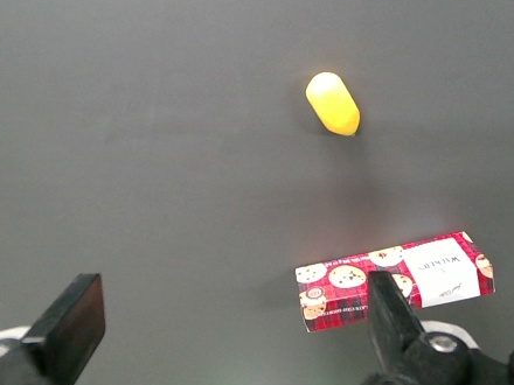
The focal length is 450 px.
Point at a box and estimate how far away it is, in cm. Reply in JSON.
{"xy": [437, 271], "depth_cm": 55.4}
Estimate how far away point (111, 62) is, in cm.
57.0
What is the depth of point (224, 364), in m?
0.66
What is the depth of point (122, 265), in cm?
62.8
